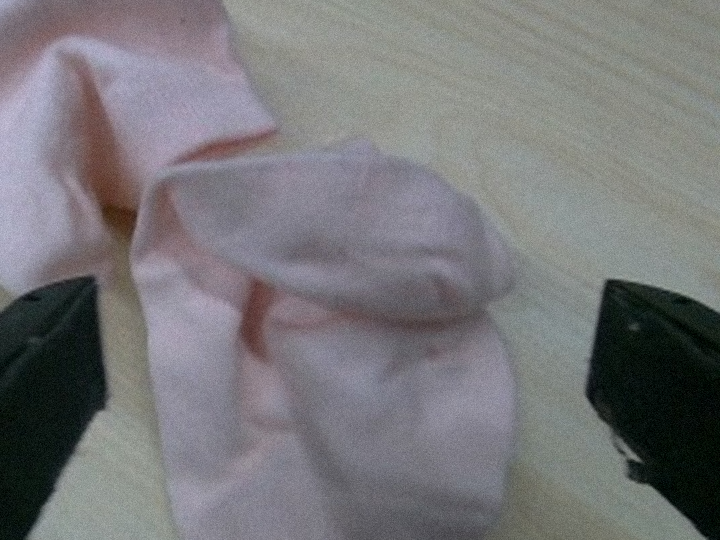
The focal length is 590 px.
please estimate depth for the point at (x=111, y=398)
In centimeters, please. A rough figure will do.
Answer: 14
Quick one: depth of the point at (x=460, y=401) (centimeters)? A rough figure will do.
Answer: 13
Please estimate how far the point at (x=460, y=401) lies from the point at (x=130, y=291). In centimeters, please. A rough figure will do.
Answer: 9
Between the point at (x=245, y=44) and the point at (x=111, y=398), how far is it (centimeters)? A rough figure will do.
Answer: 11
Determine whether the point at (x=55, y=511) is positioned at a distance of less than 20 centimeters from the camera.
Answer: Yes.
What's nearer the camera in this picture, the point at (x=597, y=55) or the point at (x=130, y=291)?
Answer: point at (x=130, y=291)
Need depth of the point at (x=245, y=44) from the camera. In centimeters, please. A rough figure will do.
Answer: 17
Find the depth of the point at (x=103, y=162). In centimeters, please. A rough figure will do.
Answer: 12
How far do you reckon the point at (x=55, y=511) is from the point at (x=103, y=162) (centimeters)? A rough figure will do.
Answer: 9
